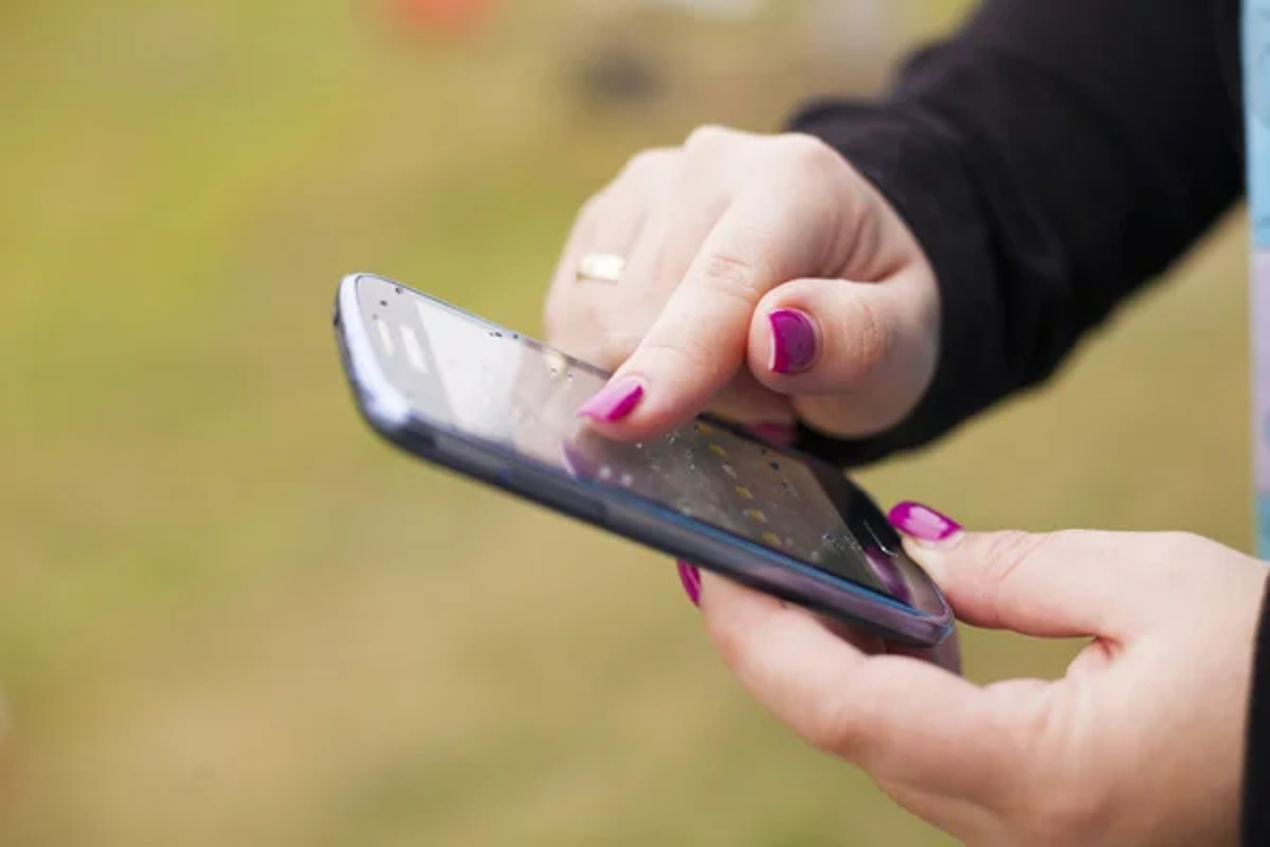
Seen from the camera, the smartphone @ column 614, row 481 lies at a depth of 33.2 cm.
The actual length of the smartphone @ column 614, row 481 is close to 12.3 cm.
